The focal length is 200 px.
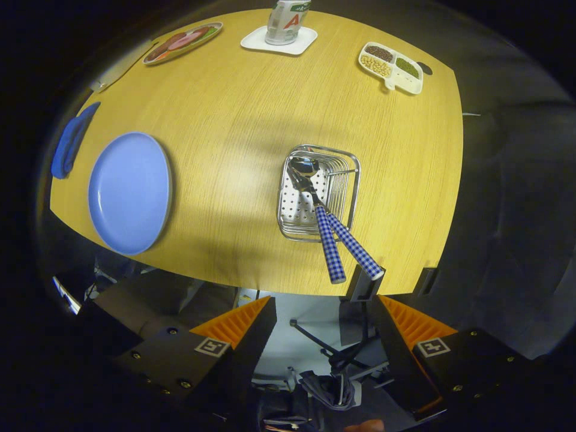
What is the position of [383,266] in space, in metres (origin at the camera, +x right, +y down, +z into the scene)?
(0.180, 0.112, 0.333)

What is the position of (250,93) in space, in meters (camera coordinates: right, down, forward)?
(-0.073, -0.223, 0.255)

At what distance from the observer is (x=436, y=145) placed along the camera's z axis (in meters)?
0.295

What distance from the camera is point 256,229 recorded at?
11.66 inches

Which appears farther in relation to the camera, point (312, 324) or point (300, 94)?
point (312, 324)

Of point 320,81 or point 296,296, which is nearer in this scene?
point 320,81

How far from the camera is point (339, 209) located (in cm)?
29.9

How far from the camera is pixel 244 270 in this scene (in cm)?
30.7

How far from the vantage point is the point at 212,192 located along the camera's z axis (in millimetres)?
279

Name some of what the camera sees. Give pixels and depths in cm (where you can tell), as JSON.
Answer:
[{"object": "fork", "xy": [353, 245], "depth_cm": 17.3}, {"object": "round table", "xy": [228, 120], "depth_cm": 26.1}, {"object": "wire cutlery holder", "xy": [322, 191]}, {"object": "blue plate", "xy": [130, 192]}]

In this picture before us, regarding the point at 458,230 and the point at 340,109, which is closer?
the point at 340,109

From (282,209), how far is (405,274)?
300 millimetres

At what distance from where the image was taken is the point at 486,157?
1.007 feet

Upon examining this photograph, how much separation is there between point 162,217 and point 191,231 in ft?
0.180

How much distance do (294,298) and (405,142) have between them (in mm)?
1134

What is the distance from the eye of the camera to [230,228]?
292 millimetres

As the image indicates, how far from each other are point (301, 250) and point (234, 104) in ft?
0.957

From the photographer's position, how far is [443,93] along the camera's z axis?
0.886ft
